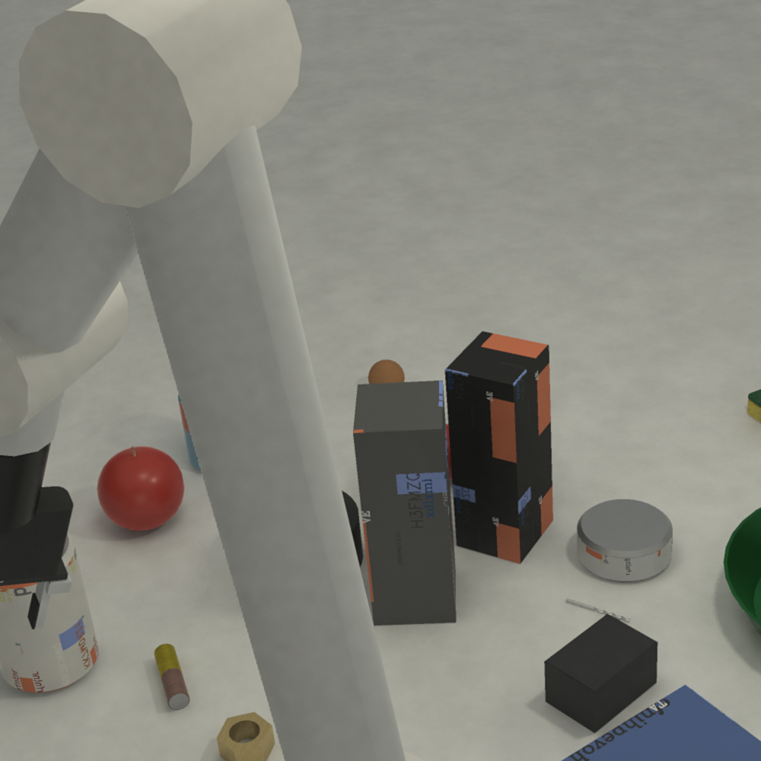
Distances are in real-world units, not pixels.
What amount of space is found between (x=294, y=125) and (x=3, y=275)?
1.54 meters

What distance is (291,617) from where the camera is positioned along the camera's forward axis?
80.7 cm

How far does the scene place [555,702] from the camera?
1.17 m

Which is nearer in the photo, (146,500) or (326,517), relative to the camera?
(326,517)

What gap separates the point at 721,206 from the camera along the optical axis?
76.19 inches

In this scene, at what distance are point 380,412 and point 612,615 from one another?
0.28 m

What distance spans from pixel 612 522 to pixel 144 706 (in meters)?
0.44

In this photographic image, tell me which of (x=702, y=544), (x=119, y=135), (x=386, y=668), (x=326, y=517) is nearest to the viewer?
(x=119, y=135)

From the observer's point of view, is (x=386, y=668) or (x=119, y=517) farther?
(x=119, y=517)

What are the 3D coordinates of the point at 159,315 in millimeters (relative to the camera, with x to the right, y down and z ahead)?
(-111, -33, 737)

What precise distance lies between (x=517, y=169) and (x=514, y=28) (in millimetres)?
627

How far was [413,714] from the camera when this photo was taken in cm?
118.3

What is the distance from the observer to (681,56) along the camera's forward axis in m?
2.43

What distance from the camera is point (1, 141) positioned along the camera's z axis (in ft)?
7.71

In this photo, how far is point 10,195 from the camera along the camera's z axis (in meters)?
2.16

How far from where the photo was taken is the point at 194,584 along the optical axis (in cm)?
134.7

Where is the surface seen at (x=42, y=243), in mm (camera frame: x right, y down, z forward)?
(-177, -71, 765)
